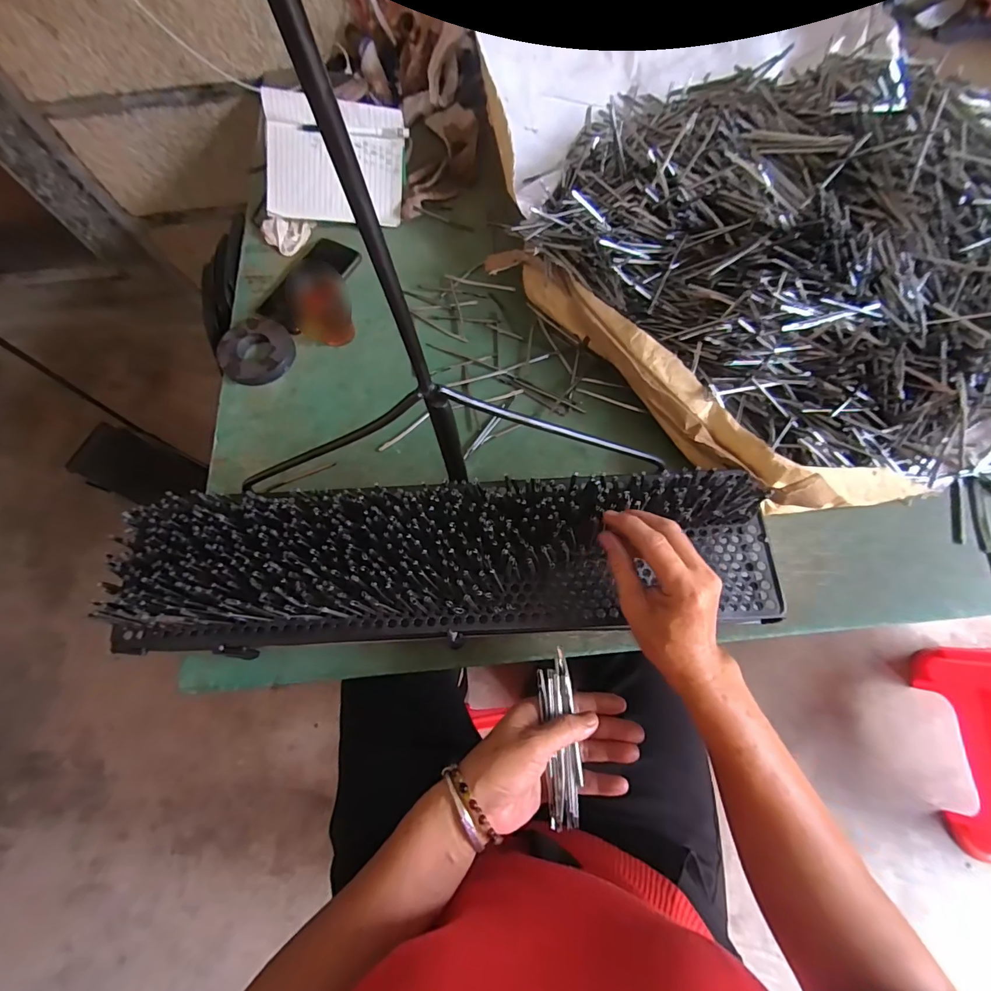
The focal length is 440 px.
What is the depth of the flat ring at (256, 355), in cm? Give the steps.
Endpoints: (215, 351), (296, 351)
True size: about 10.8 cm
Apparent size = 296 - 215 = 81 px
Depth = focal length * true size / apparent size = 440 * 10.8 / 81 = 58.7 cm
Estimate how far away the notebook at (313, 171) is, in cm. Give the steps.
Endpoints: (265, 157), (404, 157)
True size: about 20.7 cm
Apparent size = 404 - 265 = 139 px
Depth = focal length * true size / apparent size = 440 * 20.7 / 139 = 65.5 cm
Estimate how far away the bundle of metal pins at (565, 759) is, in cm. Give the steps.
Endpoints: (558, 649), (575, 829)
True size: about 14.6 cm
Apparent size = sqrt((575 - 558)^2 + (829 - 649)^2) = 181 px
Depth = focal length * true size / apparent size = 440 * 14.6 / 181 = 35.5 cm
